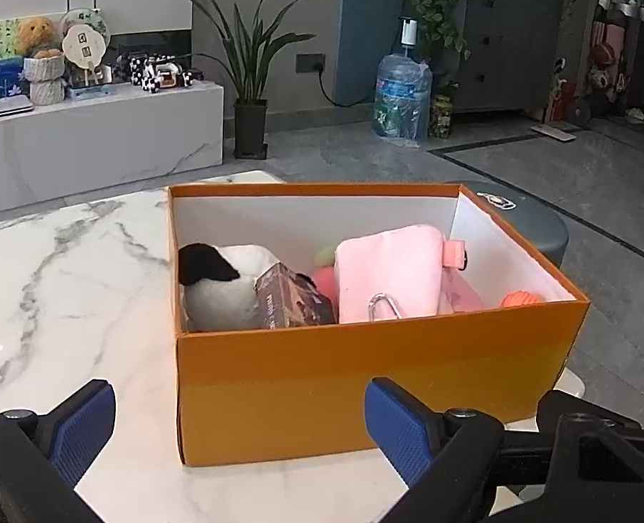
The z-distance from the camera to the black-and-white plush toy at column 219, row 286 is 37.7 centimetres.
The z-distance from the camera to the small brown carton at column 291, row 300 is 35.1 centimetres.
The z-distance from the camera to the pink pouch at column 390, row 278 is 38.8 centimetres.
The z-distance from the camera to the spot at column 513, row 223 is 77.4 centimetres.
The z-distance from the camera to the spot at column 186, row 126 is 179.3 centimetres.
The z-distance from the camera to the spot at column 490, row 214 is 48.8 centimetres.
